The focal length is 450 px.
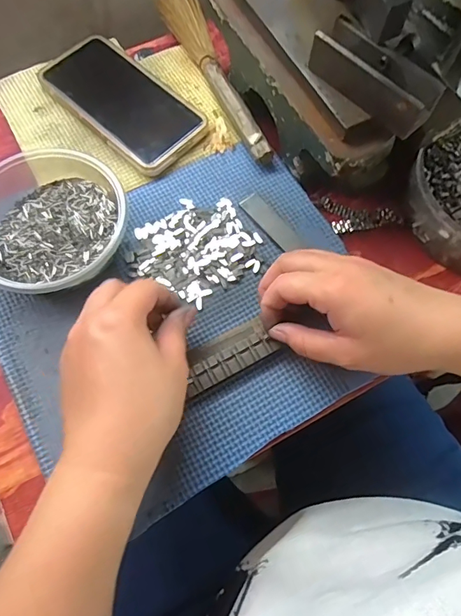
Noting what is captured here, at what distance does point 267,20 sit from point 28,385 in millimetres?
329

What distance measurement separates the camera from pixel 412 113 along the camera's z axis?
0.287m

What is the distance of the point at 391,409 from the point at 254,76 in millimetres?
331

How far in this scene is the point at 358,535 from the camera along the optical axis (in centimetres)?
33.6

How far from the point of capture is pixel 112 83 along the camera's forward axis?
40.6 cm

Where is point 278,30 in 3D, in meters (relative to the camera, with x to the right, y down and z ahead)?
(0.037, -0.212, 0.342)

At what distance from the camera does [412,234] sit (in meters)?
0.373

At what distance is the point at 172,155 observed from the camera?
0.385 metres

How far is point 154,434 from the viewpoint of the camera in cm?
24.0

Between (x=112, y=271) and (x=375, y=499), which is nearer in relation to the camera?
(x=112, y=271)

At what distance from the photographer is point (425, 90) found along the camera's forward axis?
0.293 meters

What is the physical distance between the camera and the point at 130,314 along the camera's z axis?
0.250 m

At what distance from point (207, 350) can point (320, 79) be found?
0.697 ft

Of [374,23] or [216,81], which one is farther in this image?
[216,81]

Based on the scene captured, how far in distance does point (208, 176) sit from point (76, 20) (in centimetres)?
33.9

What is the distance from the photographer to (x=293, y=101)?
33.5 cm

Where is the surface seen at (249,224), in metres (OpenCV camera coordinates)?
(0.015, -0.068, 0.367)

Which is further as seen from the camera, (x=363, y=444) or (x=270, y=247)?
(x=363, y=444)

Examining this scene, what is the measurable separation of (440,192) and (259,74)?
17.5 centimetres

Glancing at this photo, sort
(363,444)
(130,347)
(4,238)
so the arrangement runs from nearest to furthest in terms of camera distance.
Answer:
(130,347), (4,238), (363,444)

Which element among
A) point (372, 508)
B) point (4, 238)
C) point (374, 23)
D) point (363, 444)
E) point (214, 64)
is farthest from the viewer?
point (363, 444)

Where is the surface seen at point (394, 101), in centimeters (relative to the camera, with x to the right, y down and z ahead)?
(10.7, -13.4, 29.1)

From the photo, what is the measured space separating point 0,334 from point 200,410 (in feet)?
0.523
